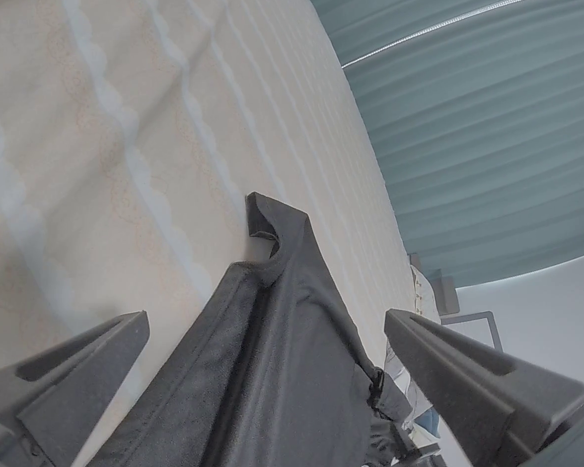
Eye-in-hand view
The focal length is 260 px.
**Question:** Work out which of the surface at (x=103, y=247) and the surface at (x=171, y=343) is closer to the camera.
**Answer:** That's the surface at (x=103, y=247).

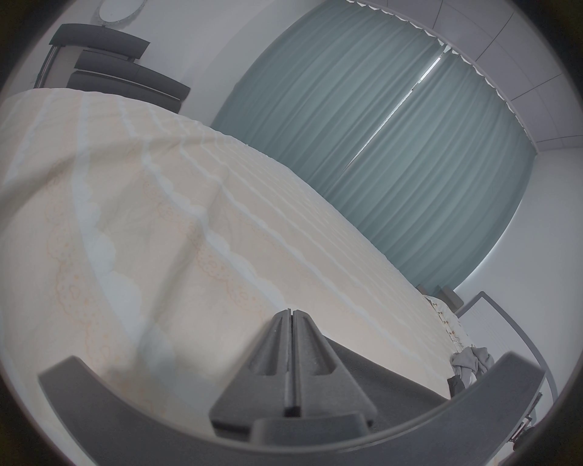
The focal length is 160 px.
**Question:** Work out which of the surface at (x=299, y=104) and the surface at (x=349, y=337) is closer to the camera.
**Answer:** That's the surface at (x=349, y=337).

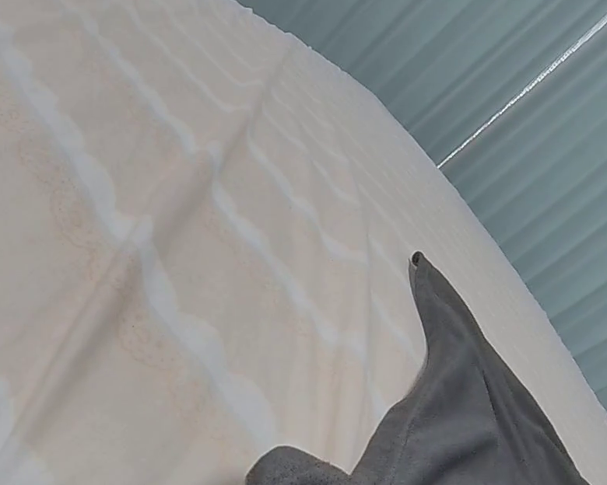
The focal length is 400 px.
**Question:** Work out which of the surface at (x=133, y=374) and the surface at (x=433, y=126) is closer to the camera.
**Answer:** That's the surface at (x=133, y=374).

